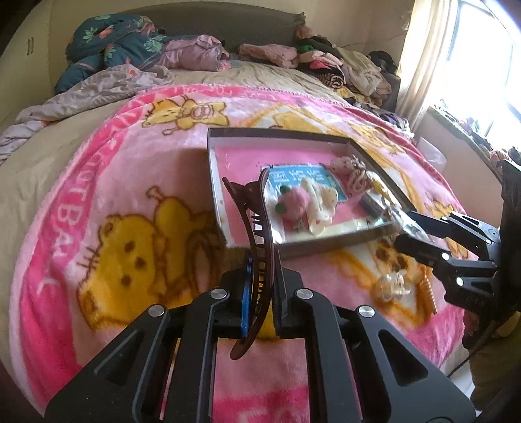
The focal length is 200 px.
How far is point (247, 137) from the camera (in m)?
0.335
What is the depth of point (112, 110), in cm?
44.9
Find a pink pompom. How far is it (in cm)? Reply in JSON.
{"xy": [292, 204], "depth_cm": 22.4}
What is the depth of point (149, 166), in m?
0.266
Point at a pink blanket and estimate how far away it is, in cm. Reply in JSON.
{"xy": [122, 237], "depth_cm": 18.6}
